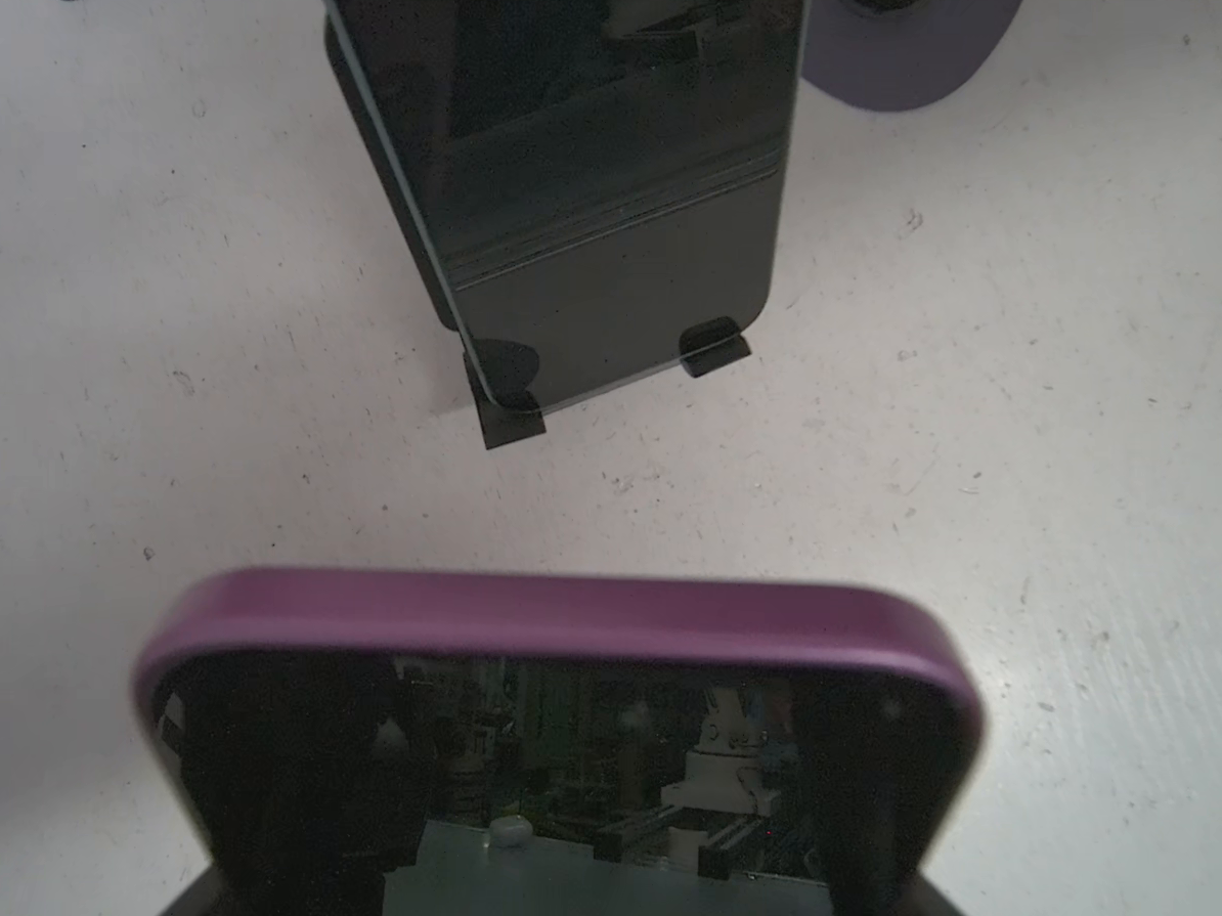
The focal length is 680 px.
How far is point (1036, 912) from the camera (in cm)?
19.6
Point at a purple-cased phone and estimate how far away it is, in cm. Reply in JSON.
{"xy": [268, 608], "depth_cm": 6.6}
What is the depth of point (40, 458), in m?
0.208
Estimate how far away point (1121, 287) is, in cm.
20.4
